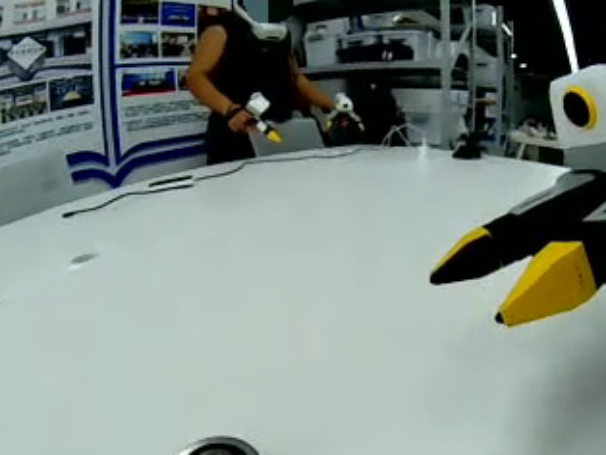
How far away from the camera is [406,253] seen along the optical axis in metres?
0.44

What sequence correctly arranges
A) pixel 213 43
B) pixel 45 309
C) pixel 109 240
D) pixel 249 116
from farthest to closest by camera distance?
1. pixel 213 43
2. pixel 249 116
3. pixel 109 240
4. pixel 45 309

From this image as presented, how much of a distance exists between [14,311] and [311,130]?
148.8cm

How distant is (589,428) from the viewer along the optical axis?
0.16 meters

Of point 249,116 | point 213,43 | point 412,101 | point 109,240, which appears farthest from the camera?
point 412,101

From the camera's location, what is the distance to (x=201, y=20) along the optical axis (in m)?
2.42

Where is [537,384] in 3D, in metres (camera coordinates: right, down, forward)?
(0.144, 0.092, 0.207)

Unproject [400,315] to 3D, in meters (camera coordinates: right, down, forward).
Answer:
(0.075, 0.067, 0.305)

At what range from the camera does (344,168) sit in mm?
1080

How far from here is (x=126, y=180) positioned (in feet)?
7.53

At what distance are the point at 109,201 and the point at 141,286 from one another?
548mm

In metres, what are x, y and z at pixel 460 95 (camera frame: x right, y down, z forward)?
(1.166, -1.060, 2.875)

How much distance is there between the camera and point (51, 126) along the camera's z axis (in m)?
1.85

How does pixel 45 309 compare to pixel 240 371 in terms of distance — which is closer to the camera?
pixel 240 371

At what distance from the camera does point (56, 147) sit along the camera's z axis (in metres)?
1.90

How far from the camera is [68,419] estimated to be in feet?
0.65

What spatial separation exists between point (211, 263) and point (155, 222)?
0.25 m

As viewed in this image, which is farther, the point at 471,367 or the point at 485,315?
the point at 485,315

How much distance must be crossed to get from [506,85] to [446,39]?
1774mm

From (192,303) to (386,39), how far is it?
8.166 feet

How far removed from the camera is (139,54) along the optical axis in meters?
2.16

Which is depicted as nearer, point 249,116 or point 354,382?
point 354,382

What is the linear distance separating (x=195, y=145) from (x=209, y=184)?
1.76m
